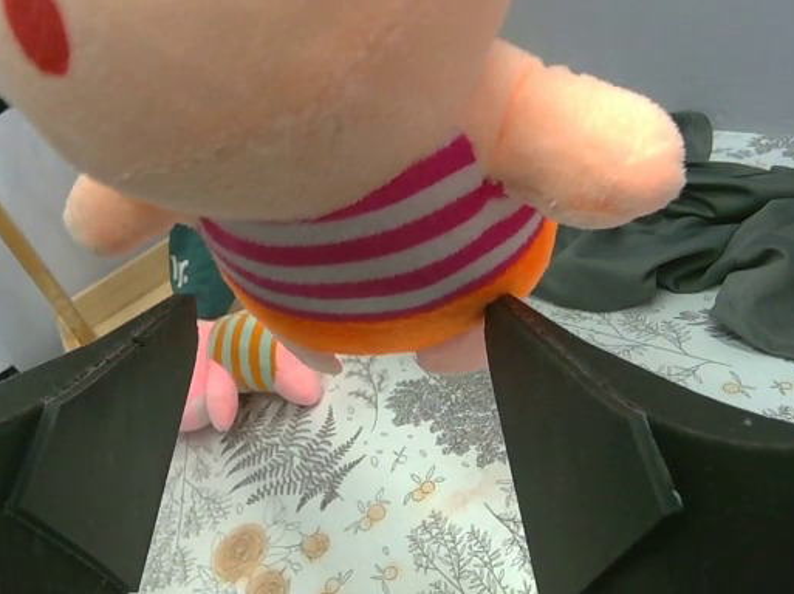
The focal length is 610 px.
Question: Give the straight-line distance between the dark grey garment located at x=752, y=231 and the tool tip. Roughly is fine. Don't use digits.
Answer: Four hundred millimetres.

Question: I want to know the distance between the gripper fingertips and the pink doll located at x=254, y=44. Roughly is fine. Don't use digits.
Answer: Eighty-six millimetres.

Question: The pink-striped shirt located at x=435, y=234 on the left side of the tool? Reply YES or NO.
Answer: NO.

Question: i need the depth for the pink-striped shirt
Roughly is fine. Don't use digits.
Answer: One hundred thirteen millimetres.

